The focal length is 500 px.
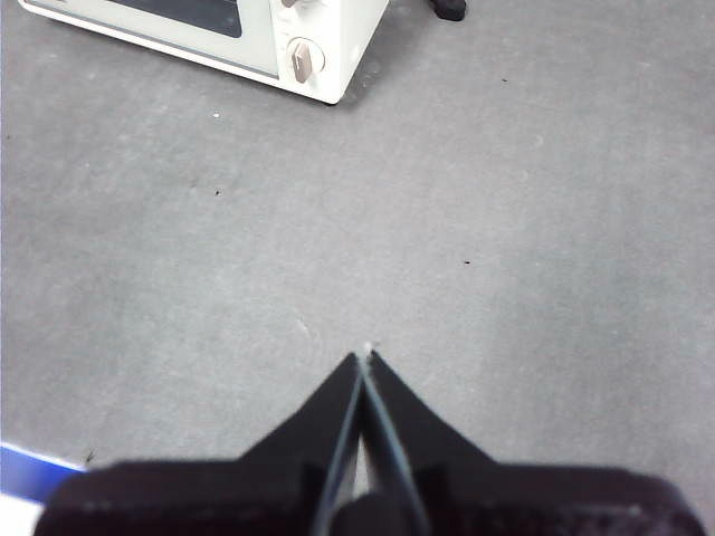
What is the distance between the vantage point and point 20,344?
0.408 m

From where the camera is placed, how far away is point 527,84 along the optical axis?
579 millimetres

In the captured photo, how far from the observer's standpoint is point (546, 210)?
50.4 cm

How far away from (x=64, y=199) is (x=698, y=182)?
2.081ft

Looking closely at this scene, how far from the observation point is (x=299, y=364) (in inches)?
16.50

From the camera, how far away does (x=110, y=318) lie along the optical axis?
423mm

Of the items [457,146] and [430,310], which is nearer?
[430,310]

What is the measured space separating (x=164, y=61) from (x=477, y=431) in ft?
1.619

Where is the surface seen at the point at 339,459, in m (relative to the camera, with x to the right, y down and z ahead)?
(-0.005, 0.033, 0.086)

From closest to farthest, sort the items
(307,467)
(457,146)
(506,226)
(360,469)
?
(307,467)
(360,469)
(506,226)
(457,146)

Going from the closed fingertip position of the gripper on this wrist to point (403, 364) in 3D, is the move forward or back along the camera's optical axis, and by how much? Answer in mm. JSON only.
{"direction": "forward", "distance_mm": 292}

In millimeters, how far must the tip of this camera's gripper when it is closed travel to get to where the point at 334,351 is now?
298

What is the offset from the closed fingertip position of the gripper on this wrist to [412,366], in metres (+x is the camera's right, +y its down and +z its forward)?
(0.039, 0.059, 0.292)

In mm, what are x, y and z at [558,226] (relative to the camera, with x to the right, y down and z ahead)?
(188, -40, 497)

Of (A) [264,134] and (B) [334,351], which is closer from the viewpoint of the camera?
(B) [334,351]

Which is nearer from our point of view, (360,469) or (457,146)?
(360,469)

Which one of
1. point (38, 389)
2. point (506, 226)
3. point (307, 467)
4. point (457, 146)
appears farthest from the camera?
point (457, 146)

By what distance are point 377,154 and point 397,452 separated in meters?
0.461

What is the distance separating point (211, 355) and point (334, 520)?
352mm

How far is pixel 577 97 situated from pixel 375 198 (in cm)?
27.2

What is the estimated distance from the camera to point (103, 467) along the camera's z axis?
0.374m

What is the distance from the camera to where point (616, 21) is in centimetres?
63.8

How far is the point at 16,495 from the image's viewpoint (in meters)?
0.364

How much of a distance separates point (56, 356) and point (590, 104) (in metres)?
0.586

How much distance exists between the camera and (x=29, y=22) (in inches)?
22.14

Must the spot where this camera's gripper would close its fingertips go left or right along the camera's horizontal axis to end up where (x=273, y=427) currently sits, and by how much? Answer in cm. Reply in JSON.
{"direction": "left", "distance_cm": 7.3}

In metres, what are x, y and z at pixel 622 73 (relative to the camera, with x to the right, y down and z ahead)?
(0.302, -0.228, 0.597)
